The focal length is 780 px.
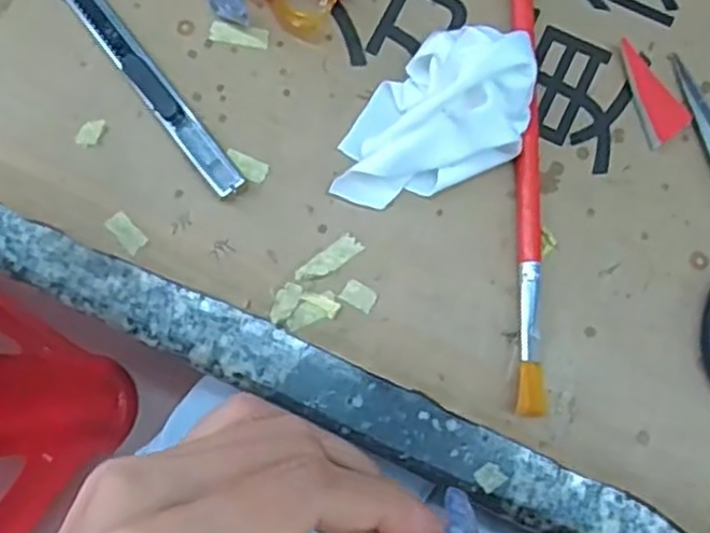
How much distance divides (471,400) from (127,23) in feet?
0.587

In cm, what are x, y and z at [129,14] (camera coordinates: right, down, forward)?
(-8.2, -9.1, 28.0)

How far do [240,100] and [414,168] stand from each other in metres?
0.068

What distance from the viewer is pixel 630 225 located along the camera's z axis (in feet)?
0.881

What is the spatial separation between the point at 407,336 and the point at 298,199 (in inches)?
2.35

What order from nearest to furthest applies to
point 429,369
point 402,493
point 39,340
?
point 402,493
point 429,369
point 39,340

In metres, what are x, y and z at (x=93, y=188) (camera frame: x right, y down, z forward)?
(-0.090, -0.027, 0.269)

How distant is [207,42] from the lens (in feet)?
0.918

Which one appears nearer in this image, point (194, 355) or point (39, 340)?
point (194, 355)

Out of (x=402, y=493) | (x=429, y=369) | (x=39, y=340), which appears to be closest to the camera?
(x=402, y=493)

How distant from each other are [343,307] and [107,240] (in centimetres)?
8.4

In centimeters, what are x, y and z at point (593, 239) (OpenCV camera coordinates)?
(8.2, -0.9, 26.7)

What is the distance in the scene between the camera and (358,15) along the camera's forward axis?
0.283 m

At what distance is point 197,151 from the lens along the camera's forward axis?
267 mm

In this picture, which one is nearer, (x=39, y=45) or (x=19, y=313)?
(x=39, y=45)

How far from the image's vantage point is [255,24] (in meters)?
0.281

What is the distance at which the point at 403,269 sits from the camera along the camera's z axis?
0.865 ft

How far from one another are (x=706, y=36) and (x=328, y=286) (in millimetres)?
166

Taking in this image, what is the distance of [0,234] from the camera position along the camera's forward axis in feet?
0.895

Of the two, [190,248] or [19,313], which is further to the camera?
[19,313]

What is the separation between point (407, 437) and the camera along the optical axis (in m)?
0.260

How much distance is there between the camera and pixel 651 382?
256 mm
